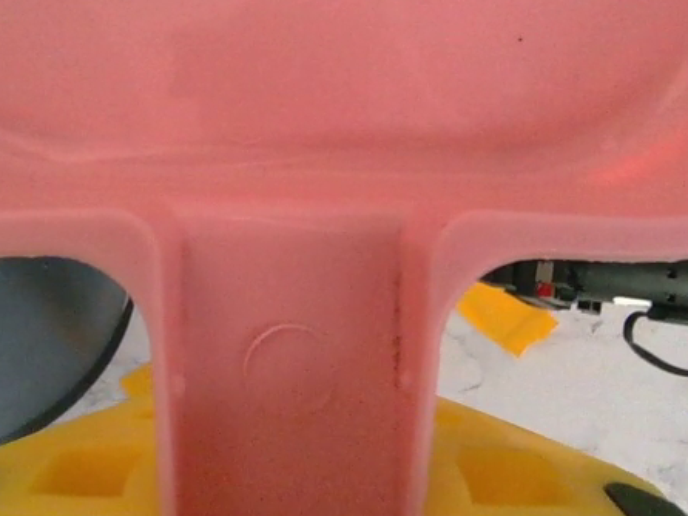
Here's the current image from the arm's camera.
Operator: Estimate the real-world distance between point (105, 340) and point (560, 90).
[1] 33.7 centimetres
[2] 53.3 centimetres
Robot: [1]
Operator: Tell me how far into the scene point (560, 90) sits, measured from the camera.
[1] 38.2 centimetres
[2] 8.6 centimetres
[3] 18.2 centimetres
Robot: [2]
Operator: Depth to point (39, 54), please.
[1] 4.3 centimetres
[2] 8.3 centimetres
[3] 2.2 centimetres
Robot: [2]
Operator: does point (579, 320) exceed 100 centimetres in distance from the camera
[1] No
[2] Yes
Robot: [1]
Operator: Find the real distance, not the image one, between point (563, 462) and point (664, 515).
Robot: 1.0 centimetres
